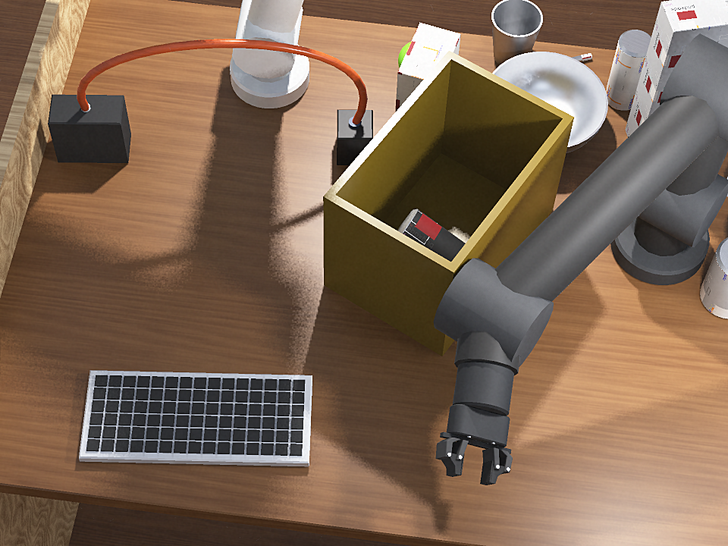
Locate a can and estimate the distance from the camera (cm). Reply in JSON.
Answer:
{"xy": [627, 68], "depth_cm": 216.3}

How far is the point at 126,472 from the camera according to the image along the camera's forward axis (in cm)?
191.7

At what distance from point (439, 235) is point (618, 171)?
27.7cm

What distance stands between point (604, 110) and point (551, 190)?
182 mm

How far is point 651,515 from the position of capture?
1901mm

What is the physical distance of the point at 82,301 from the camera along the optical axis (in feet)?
6.734

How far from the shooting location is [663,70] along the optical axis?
6.648 ft

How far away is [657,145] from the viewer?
1828 mm

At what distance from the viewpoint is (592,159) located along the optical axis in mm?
2200

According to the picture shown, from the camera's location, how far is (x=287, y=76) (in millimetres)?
2227

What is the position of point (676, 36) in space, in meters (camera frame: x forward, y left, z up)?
(1.968, -0.419, 0.317)

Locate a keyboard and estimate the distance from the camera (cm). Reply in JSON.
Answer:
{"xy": [197, 418], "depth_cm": 194.2}

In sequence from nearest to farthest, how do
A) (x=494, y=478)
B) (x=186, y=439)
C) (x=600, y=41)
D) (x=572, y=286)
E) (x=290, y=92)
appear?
(x=494, y=478) → (x=186, y=439) → (x=572, y=286) → (x=290, y=92) → (x=600, y=41)

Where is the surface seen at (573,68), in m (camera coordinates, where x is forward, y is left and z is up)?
(2.229, -0.319, 0.311)

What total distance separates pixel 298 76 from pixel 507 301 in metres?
0.602

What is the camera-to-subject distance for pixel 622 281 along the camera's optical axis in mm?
2088

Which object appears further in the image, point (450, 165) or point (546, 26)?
point (546, 26)

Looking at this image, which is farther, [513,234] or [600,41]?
[600,41]

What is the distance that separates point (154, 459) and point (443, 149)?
25.23 inches
